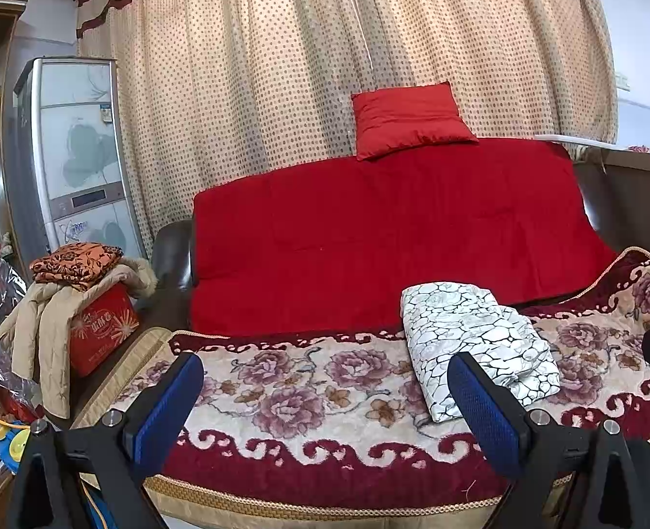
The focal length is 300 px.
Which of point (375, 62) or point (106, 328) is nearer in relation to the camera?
point (106, 328)

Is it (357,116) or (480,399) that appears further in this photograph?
(357,116)

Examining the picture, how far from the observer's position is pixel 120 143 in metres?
1.10

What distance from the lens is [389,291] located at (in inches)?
30.54

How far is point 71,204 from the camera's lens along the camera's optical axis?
868 millimetres

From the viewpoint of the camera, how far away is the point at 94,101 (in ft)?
3.00

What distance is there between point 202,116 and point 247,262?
2.324ft

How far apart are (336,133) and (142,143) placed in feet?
3.00

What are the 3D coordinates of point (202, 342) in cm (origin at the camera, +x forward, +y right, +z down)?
(83.1, -37.4, 23.7)

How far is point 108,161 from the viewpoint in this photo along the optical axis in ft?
3.43

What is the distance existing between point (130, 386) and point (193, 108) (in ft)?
3.65

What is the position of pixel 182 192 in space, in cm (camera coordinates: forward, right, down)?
(122.0, -64.8, -33.1)

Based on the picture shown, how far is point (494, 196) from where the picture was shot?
2.523 ft

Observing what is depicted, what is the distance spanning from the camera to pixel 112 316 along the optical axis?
0.71 metres

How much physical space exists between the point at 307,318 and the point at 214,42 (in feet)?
4.01

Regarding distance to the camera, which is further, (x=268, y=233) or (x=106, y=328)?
(x=268, y=233)

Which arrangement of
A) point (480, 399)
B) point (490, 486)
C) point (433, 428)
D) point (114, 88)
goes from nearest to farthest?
point (480, 399) < point (490, 486) < point (433, 428) < point (114, 88)

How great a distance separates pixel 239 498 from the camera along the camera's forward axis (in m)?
0.35

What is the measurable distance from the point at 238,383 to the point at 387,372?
327 mm

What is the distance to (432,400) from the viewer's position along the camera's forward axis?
386 mm

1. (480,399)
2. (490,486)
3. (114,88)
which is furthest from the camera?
(114,88)

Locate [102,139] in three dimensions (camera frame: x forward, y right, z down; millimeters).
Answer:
(1000, -1026, -584)

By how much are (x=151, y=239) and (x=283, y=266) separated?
0.85 m
